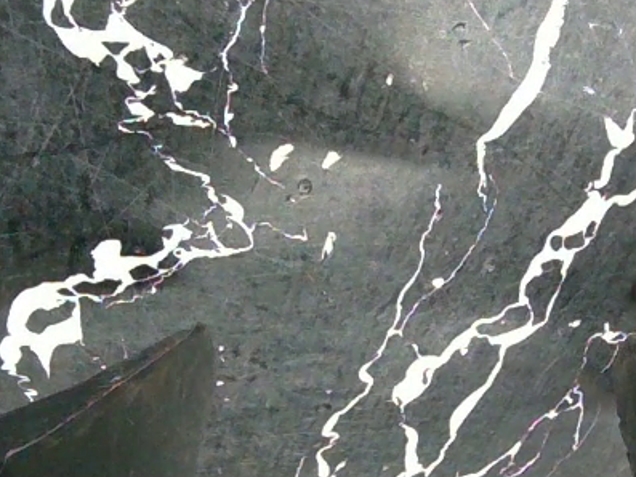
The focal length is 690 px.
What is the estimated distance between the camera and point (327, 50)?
0.480 ft

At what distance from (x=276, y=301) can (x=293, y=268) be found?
0.43 inches

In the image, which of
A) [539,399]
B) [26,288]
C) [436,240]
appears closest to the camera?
[26,288]

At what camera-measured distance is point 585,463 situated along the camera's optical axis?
0.28 metres

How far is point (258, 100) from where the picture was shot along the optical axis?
149 millimetres

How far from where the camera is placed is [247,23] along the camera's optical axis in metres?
0.14

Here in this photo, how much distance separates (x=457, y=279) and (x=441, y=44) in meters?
0.07

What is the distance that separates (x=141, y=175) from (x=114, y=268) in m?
0.02

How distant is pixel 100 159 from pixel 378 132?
0.196 feet

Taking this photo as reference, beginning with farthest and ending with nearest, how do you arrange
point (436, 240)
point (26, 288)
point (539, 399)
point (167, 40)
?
point (539, 399)
point (436, 240)
point (26, 288)
point (167, 40)

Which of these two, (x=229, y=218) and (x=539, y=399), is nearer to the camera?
(x=229, y=218)

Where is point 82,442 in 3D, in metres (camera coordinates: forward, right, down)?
(0.097, -0.031, 0.027)

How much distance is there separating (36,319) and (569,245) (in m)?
0.14

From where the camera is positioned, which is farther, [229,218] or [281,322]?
[281,322]

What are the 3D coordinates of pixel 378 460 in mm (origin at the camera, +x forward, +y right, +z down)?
(231, 21, 75)

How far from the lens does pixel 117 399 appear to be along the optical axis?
107 millimetres

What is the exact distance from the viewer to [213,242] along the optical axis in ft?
0.54

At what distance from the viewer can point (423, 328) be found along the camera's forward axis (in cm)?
20.1

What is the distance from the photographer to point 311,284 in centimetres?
18.0

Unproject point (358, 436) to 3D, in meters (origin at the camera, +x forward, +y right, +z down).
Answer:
(0.221, 0.013, 0.063)

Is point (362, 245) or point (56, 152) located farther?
point (362, 245)

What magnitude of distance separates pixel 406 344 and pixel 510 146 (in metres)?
0.07

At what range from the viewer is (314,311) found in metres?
0.19
